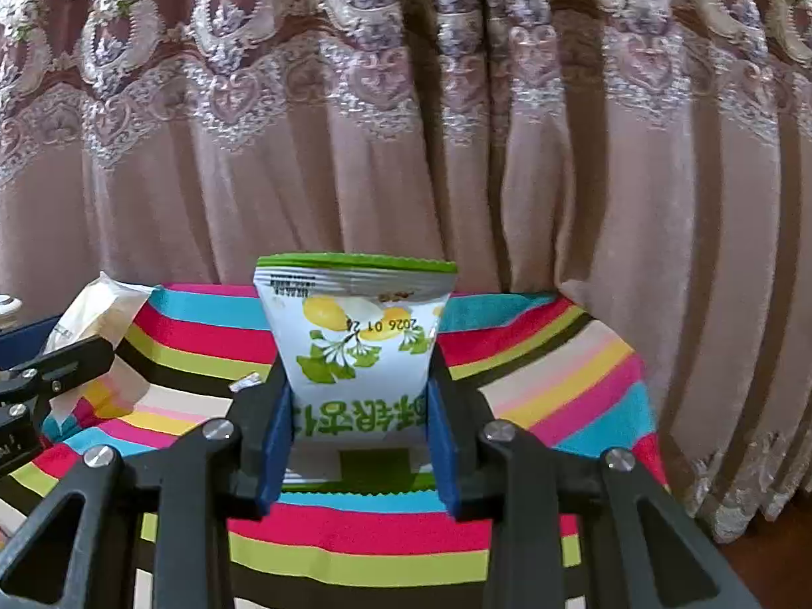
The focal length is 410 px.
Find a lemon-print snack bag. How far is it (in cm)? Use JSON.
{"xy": [356, 340], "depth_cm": 10.2}
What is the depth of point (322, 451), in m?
0.096
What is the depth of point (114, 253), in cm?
77.1
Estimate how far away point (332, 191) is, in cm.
73.8
